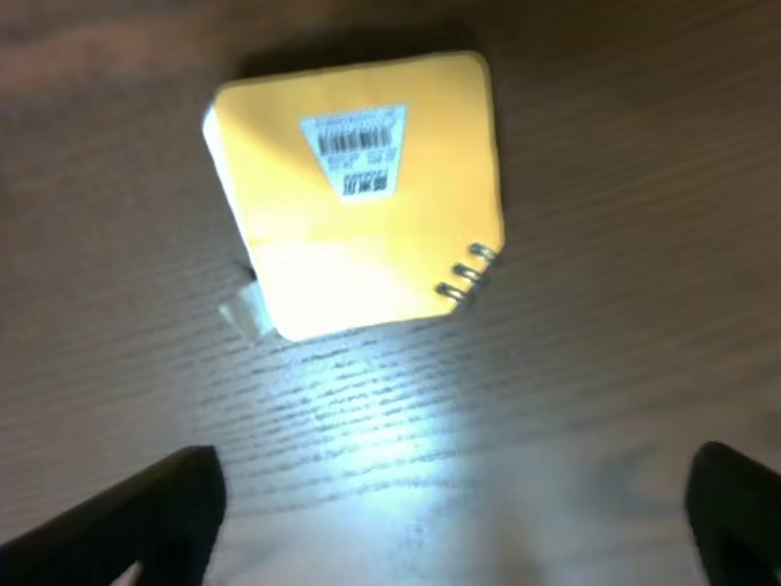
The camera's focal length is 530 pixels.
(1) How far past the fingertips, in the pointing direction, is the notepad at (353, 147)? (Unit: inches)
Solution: approx. 3.4 inches
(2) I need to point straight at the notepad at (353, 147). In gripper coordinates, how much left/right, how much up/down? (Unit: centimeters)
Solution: left by 3.0 centimeters, up by 4.5 centimeters
